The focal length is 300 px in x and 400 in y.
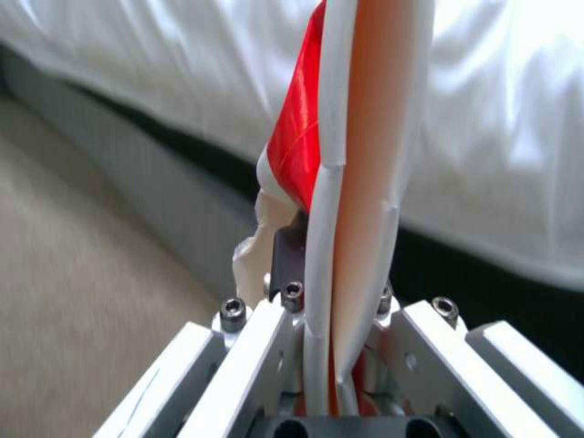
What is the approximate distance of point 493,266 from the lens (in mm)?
309

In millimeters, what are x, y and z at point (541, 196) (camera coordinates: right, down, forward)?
(212, -15, 249)

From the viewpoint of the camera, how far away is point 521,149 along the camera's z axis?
0.810ft

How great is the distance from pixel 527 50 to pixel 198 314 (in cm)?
57.8

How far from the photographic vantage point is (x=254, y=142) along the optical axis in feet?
1.297

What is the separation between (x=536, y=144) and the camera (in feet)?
0.790

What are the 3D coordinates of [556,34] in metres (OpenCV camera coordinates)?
(0.207, -0.110, 0.229)

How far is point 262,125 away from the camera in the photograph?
37.2 cm

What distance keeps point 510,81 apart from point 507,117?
2.2cm

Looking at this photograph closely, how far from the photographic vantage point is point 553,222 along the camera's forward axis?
25.1 cm

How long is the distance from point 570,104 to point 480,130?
6.0 centimetres

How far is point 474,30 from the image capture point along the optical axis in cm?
25.2

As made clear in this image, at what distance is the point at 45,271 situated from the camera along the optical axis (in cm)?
54.4

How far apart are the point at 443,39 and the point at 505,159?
3.81 inches

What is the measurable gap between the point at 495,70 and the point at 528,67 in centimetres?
2.3

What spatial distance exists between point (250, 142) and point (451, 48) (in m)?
0.247

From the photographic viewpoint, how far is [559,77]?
22.8 cm

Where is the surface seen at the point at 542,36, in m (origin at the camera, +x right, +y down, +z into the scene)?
(0.200, -0.110, 0.233)
